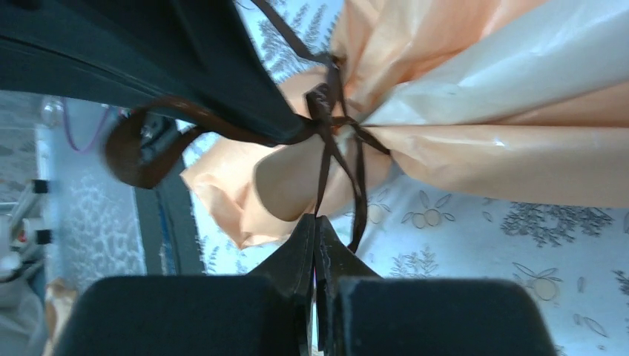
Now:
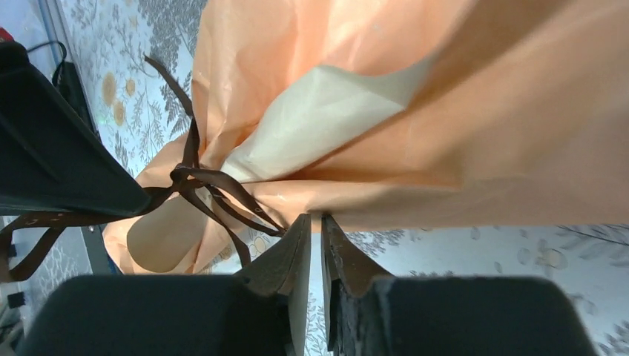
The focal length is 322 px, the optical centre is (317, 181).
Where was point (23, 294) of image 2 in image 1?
[50, 232]
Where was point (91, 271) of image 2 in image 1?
[136, 218]
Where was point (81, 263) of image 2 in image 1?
[125, 209]
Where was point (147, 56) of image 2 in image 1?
out of view
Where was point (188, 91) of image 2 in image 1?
[299, 27]
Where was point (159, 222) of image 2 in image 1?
[287, 164]
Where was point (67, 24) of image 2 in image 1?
out of view
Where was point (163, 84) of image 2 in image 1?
[265, 18]
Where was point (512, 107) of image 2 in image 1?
out of view
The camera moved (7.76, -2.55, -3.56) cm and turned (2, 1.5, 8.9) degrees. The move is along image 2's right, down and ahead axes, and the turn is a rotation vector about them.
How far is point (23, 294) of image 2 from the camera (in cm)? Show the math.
Same point in image 1: (50, 232)
Lens distortion: small
Without the rotation = (50, 232) rotated by (-2, -1.5, -8.9) degrees = (46, 288)
Parallax in x = 46 - 23 = 23 px
Pixels from centre = 46 - 317 = -271 px
Depth = (focal length × move right - pixels from centre × move ahead) / parallax = (322 × 7.76 - (-271) × (-3.56)) / 23 = (2498.72 - 964.76) / 23 = 1533.96 / 23 = 66.7 cm
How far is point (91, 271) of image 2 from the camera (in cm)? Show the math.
Same point in image 1: (136, 218)
Lens distortion: small
Without the rotation = (136, 218) rotated by (-2, -1.5, -8.9) degrees = (133, 259)
Parallax in x = 133 - 91 = 42 px
Pixels from centre = 133 - 317 = -184 px
Depth = (focal length × move right - pixels from centre × move ahead) / parallax = (322 × 7.76 - (-184) × (-3.56)) / 42 = (2498.72 - 655.04) / 42 = 1843.68 / 42 = 43.9 cm
